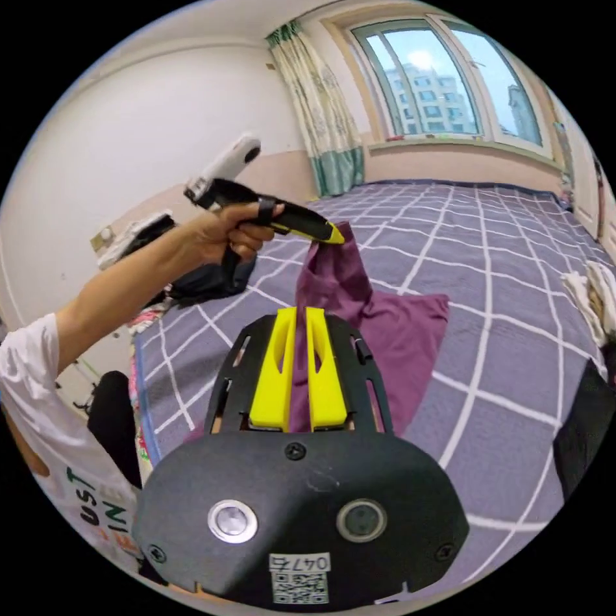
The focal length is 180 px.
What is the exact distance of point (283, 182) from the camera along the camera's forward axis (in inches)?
55.56

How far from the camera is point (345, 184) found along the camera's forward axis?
142.8 cm

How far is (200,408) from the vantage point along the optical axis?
0.866 feet

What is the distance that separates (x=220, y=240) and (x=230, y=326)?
0.264 meters

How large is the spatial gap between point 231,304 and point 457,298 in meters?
0.555

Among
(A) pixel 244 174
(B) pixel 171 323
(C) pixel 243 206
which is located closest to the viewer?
(C) pixel 243 206

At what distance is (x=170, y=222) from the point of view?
23.00 inches

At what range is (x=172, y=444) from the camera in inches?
8.25

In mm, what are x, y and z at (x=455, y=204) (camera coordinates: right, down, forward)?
(767, -539, 666)

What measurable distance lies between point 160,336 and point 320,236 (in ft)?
1.951

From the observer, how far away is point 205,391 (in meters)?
0.291

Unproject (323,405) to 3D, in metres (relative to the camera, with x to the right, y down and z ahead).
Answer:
(0.006, 0.037, 0.063)

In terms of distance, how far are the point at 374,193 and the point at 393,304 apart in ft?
4.274

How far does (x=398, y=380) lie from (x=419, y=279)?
0.251 metres

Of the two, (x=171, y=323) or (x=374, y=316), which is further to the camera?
(x=171, y=323)

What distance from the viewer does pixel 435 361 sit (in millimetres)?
221

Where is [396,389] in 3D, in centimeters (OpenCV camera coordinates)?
(12.0, 10.9, 21.3)

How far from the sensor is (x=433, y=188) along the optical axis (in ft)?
3.237

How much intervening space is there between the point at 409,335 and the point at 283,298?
0.966 ft

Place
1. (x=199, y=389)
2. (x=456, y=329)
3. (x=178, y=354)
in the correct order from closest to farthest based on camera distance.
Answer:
(x=456, y=329), (x=199, y=389), (x=178, y=354)

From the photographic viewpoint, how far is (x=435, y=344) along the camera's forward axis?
0.775 feet

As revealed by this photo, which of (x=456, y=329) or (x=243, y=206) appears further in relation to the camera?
(x=456, y=329)

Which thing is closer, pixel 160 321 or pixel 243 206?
pixel 243 206
